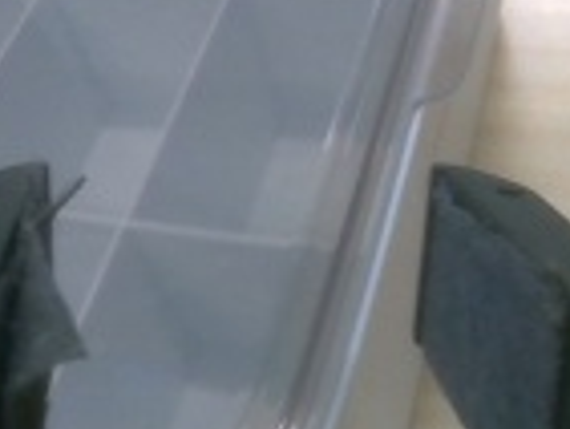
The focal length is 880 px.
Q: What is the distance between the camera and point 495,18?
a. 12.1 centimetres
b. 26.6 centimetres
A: b. 26.6 centimetres
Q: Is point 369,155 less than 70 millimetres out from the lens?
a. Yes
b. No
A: b. No
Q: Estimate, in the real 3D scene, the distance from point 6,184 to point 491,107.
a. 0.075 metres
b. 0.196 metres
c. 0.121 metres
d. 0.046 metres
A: b. 0.196 metres
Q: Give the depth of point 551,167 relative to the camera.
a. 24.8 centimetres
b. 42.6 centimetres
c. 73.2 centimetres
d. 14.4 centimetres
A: a. 24.8 centimetres
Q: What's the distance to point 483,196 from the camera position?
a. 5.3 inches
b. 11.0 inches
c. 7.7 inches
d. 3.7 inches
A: d. 3.7 inches
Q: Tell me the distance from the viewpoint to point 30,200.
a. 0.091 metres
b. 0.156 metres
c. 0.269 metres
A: a. 0.091 metres
